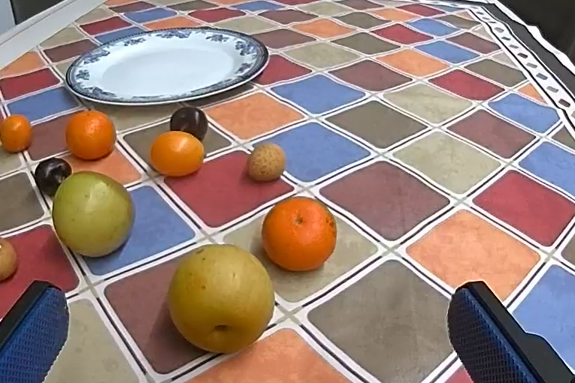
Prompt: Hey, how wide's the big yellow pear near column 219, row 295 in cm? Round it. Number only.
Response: 5

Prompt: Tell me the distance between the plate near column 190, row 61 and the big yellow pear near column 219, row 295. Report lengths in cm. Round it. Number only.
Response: 36

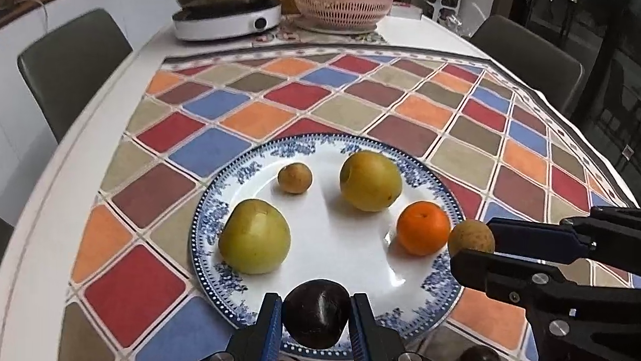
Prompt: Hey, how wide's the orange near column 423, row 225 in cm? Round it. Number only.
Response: 4

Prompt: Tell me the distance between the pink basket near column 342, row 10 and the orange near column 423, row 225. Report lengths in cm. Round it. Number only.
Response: 52

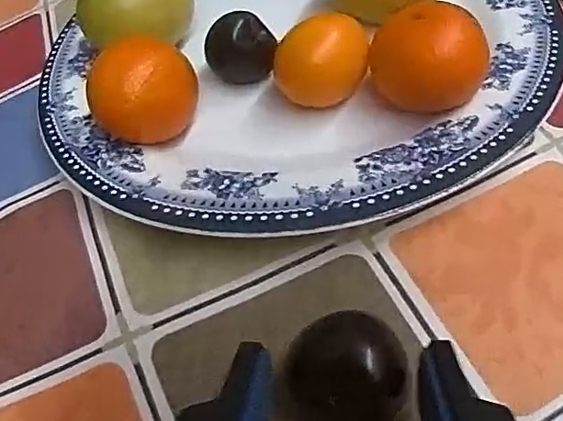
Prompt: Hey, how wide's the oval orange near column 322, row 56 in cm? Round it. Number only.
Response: 3

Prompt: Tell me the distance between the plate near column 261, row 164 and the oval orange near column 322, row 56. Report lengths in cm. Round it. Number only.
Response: 4

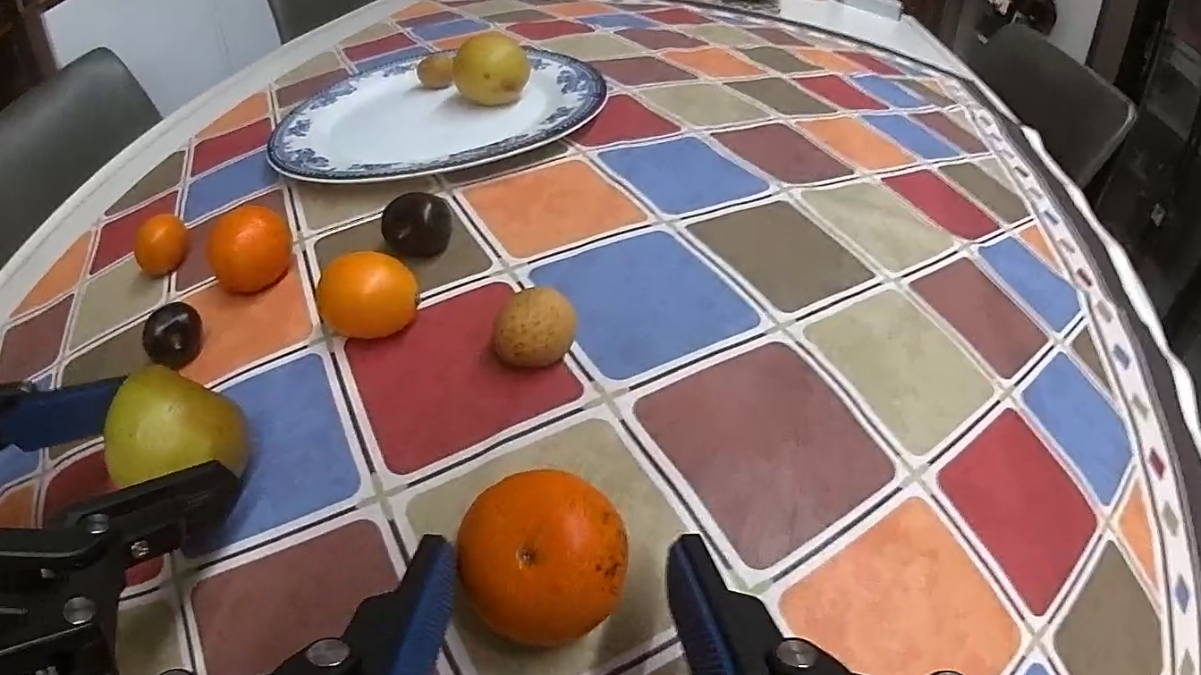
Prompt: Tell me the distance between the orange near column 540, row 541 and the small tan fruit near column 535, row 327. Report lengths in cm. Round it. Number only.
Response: 8

